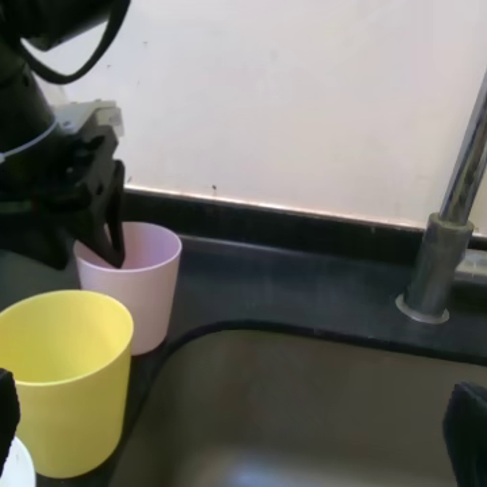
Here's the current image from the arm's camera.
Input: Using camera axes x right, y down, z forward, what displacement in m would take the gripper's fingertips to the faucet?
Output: (0.182, -0.016, 0.277)
